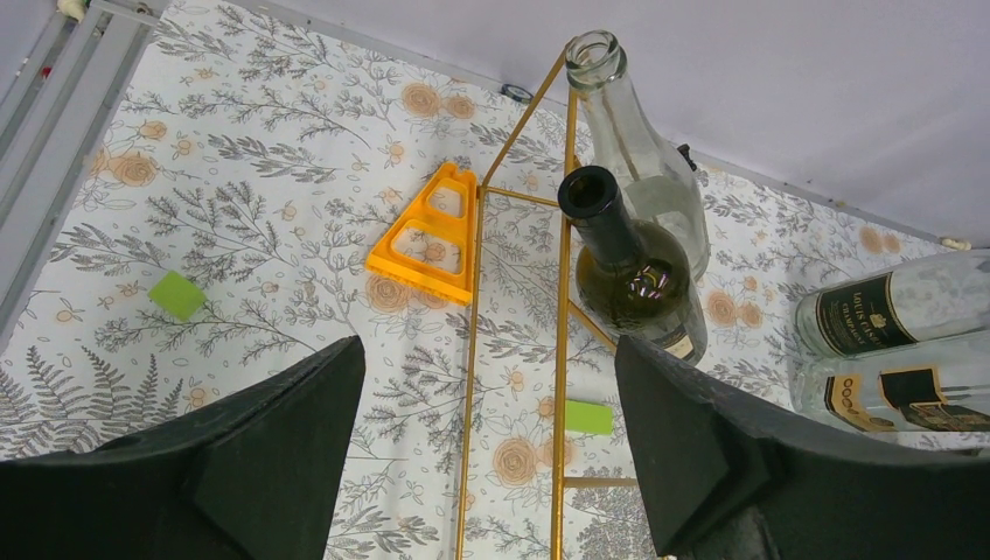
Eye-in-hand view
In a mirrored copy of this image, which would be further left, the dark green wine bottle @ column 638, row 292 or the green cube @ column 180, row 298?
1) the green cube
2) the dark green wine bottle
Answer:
2)
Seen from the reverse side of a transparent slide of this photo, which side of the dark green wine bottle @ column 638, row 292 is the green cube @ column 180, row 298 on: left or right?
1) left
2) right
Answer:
2)
